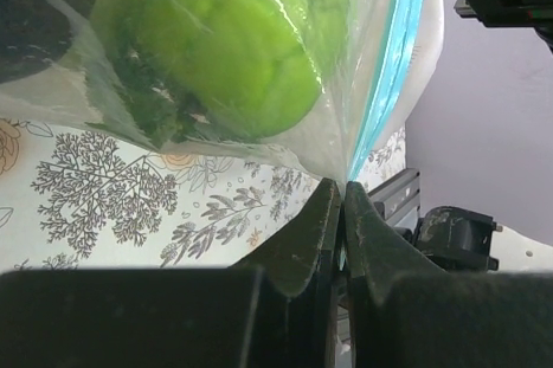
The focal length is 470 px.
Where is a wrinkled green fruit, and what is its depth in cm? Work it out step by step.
Location: (238, 18)
Edge pixels: (132, 12), (345, 36)
Apparent size = √((345 − 132)² + (36 − 12)²) = 214 px
Physical size ≈ 5.5 cm
Distance from the camera = focal length × physical size / apparent size = 470 × 5.5 / 214 = 12.1 cm
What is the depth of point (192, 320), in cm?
3.1
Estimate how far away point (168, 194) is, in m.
0.27
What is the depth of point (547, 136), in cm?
69.5
